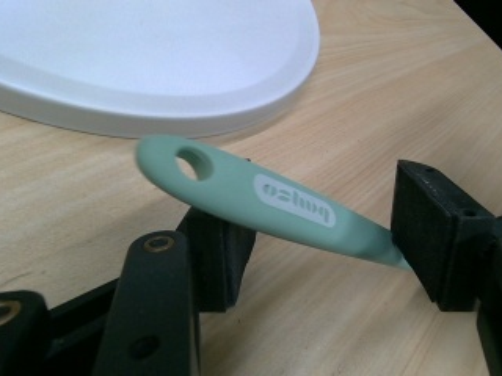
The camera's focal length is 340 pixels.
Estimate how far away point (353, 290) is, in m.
0.134
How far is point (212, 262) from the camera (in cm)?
7.6
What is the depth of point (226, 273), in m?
0.078
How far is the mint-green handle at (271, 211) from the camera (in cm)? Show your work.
Actual span ≈ 1.4 cm
Edge pixels: (263, 232), (285, 178)
Apparent span = sqrt((285 - 263)^2 + (232 - 178)^2) = 58 px
Depth = focal length * actual span / apparent span = 340 * 1.4 / 58 = 8.2 cm
